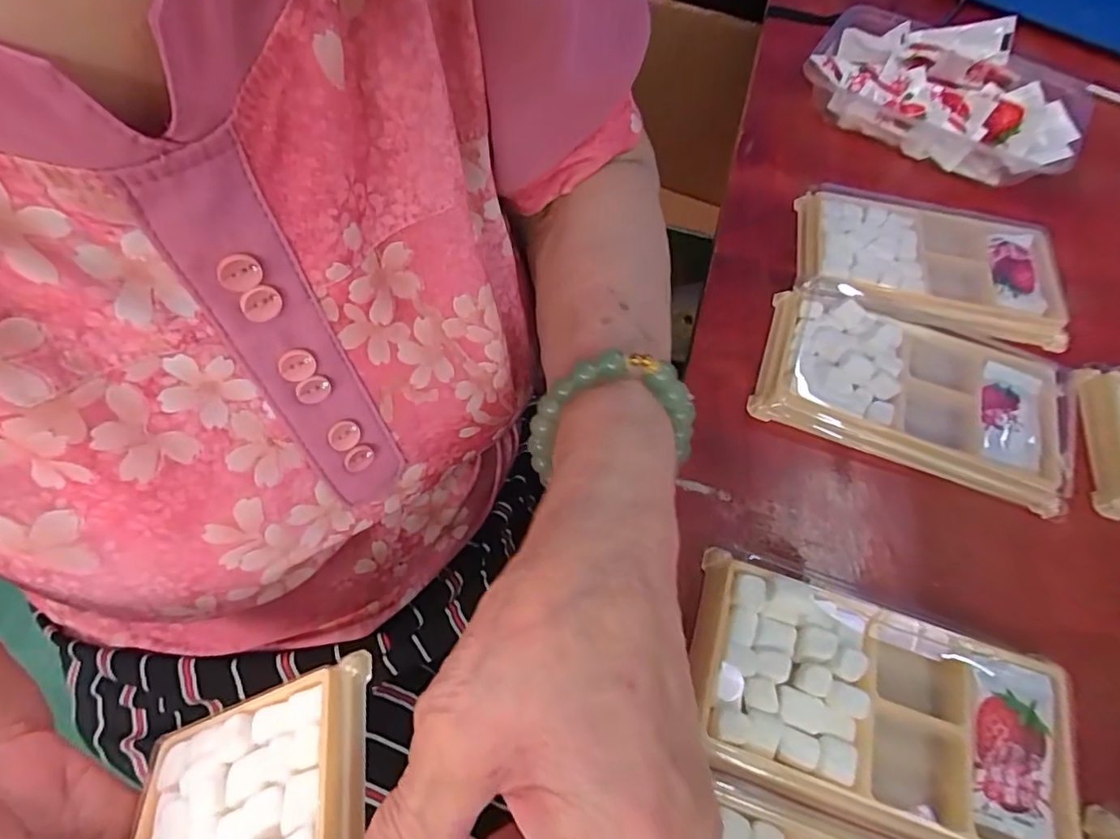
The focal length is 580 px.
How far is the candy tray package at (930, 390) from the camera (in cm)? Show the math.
Edge pixels: (765, 344), (1073, 449)
True span ≈ 15.7 cm
Span in the image = √((1073 - 765)² + (449 - 344)²) = 325 px
Distance from the camera = focal length · true span / span in the image = 580 · 15.7 / 325 = 28.0 cm
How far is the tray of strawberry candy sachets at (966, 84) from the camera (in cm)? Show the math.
Edge pixels: (818, 44), (1085, 130)
True span ≈ 18.3 cm
Span in the image = √((1085 - 818)² + (130 - 44)²) = 281 px
Distance from the camera = focal length · true span / span in the image = 580 · 18.3 / 281 = 37.8 cm
